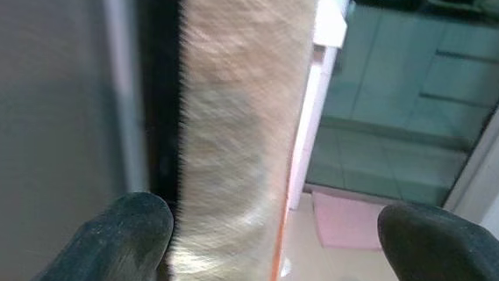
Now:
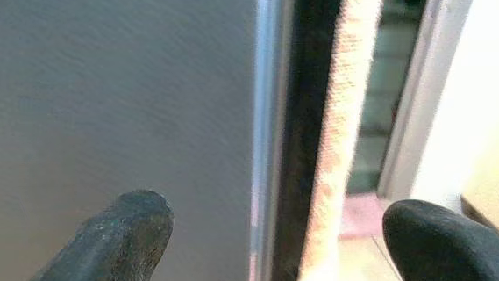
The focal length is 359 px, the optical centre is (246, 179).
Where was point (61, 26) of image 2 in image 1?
out of view
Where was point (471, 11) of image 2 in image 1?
out of view
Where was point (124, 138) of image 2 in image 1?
out of view
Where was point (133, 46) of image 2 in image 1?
out of view
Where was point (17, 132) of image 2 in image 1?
out of view
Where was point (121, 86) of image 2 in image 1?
out of view
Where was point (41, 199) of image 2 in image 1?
out of view
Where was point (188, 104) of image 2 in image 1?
out of view
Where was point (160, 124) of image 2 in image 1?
out of view
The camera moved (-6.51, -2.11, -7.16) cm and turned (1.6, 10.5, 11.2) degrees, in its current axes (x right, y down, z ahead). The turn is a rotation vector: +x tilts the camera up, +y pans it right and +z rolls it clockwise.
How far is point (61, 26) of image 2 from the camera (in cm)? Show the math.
Same point in image 1: out of view, so can't triangulate
Depth by eye ≈ 11.2 cm
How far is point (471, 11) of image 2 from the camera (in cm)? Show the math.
Same point in image 1: out of view, so can't triangulate
Depth by eye ≈ 108.1 cm
